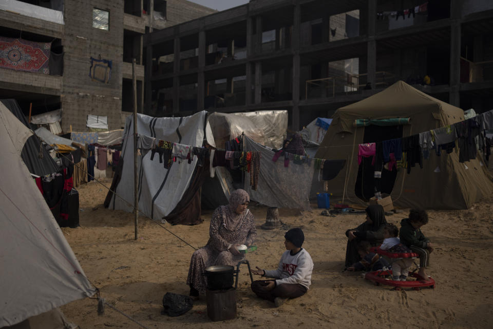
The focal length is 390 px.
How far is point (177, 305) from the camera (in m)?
4.059
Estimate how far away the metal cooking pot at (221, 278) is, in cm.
382.8
